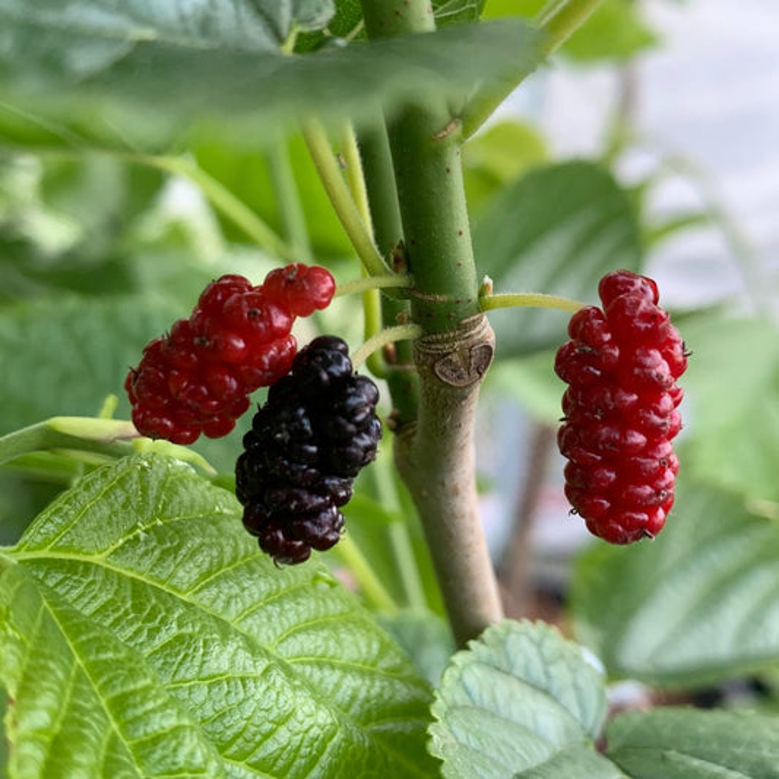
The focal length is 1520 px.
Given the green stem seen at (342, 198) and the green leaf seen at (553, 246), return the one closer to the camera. The green stem
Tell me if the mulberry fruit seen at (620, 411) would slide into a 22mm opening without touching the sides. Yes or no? Yes
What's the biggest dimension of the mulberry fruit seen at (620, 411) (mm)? Approx. 28mm
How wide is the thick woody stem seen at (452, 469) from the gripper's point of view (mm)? Approx. 8mm
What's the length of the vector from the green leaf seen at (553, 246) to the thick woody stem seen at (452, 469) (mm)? Approx. 135mm
